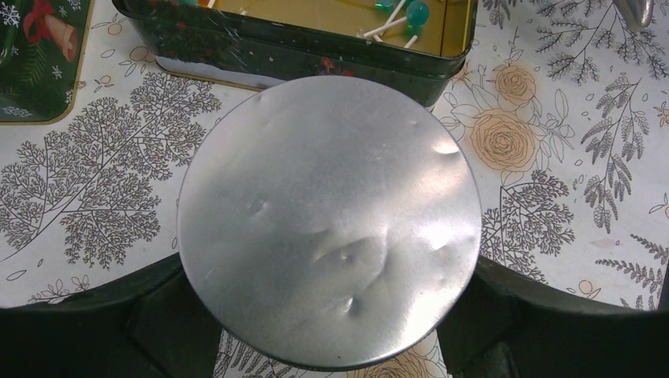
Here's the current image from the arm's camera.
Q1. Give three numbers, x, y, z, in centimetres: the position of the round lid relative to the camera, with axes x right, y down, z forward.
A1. (-0.2, 0.7, 8.8)

